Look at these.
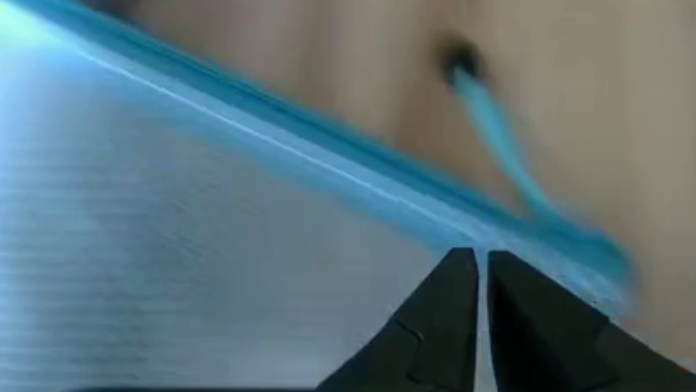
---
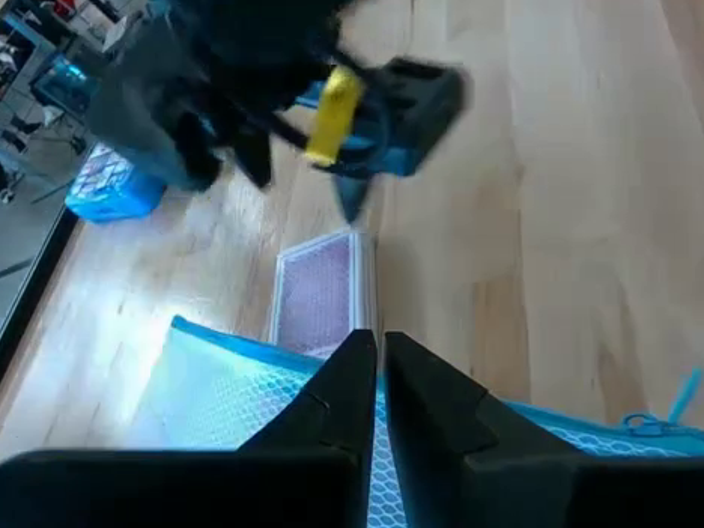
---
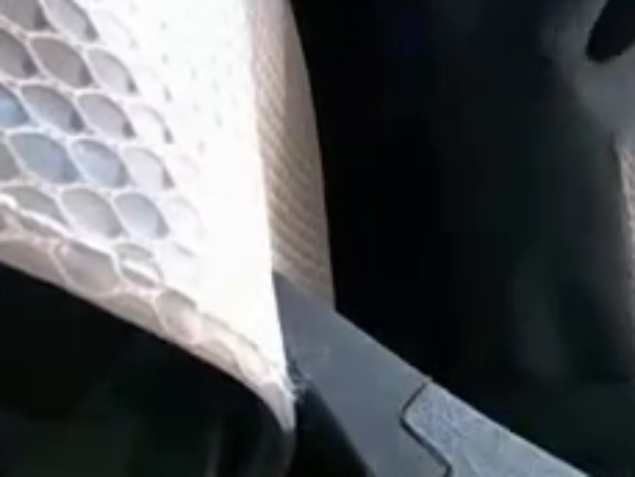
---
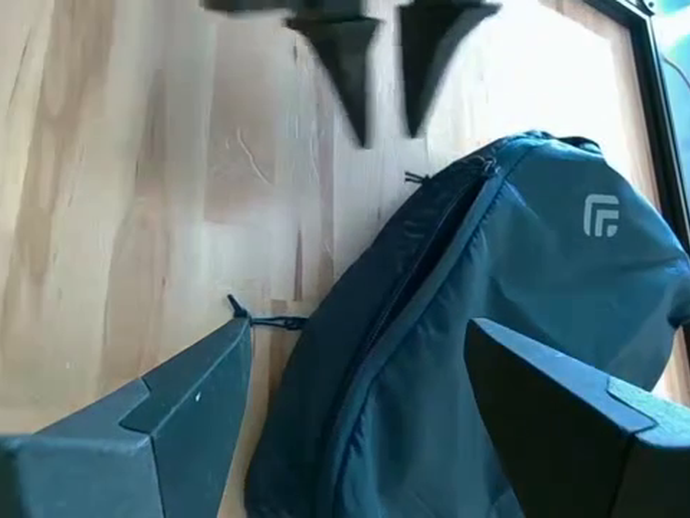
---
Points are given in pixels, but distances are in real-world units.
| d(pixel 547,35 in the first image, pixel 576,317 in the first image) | 12.1 centimetres |
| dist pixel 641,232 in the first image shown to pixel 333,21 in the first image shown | 12.3 centimetres |
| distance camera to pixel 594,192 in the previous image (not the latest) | 19.7 centimetres |
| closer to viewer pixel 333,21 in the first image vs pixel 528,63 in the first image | pixel 528,63 in the first image |
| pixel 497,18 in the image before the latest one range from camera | 19.8 centimetres |
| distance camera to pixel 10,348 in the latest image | 19.8 centimetres |
